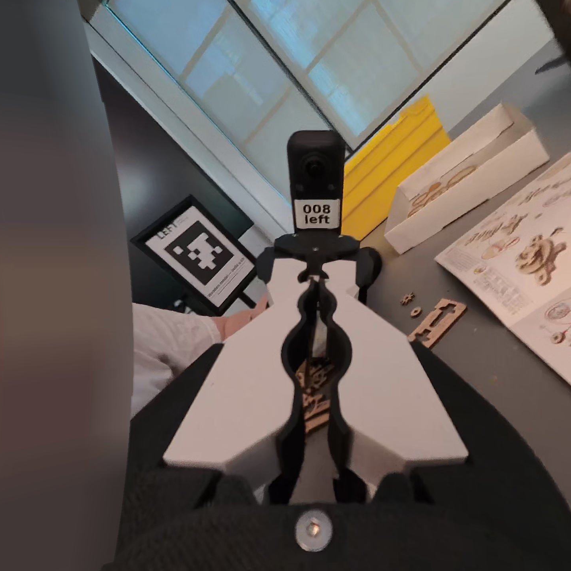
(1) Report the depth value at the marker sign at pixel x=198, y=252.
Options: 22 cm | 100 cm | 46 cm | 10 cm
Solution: 100 cm
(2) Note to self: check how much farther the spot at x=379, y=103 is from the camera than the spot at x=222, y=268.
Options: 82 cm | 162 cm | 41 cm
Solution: 162 cm
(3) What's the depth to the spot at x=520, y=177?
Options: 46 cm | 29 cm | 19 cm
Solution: 29 cm
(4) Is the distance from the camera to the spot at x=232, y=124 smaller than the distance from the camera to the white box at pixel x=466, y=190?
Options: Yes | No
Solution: No
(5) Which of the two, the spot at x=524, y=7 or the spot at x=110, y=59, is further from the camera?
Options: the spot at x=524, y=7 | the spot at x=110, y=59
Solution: the spot at x=110, y=59
